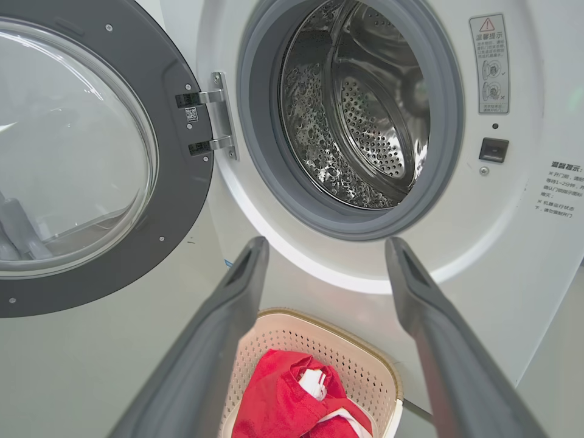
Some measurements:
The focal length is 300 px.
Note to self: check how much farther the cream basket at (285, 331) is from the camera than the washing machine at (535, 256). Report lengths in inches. 10 in farther.
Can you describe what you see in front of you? I'm facing a white front-loading washing machine with its round door swung open to the left, showing a shiny metal drum. Below it is a cream basket with small holes, holding red and white fabric. My two grey gripper fingers reach in from the bottom of the view.
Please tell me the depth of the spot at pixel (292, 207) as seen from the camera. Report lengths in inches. Somewhere near 18 in.
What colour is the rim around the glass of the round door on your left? The rim around the door's glass is dark grey.
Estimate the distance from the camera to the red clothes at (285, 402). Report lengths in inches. The depth is 15 in.
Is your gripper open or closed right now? It's open.
